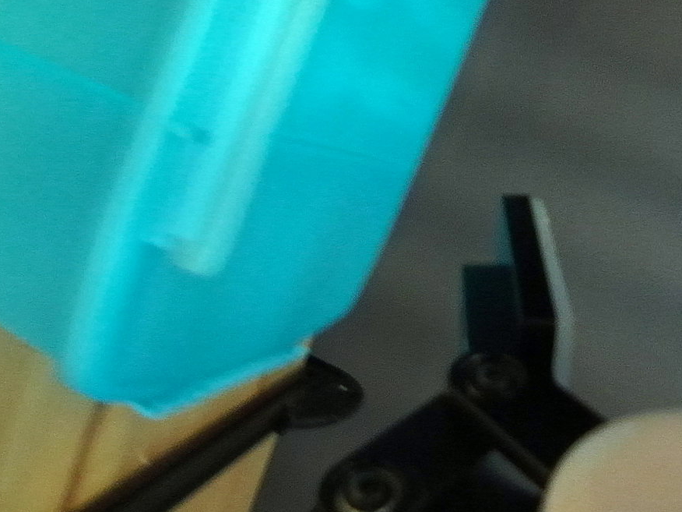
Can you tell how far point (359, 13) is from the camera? roughly 25.6 cm
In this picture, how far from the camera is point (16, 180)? roughly 21.2 cm
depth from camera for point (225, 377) roughly 28.5 cm
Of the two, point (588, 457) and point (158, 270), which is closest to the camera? point (588, 457)
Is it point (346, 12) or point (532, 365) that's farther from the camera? point (346, 12)
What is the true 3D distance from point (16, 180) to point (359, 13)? roughly 11.2 cm
